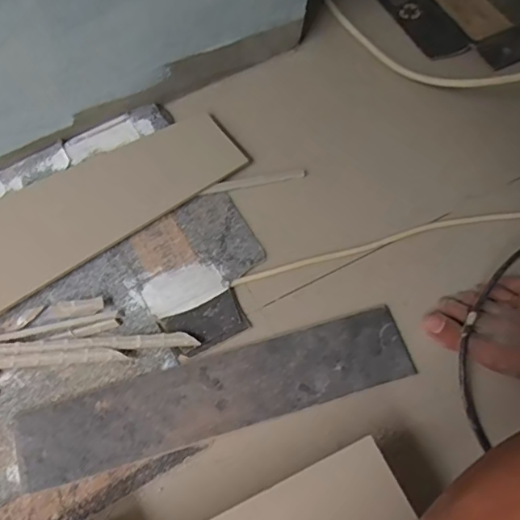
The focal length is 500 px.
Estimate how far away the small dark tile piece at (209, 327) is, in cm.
51.8
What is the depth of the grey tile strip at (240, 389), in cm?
49.1
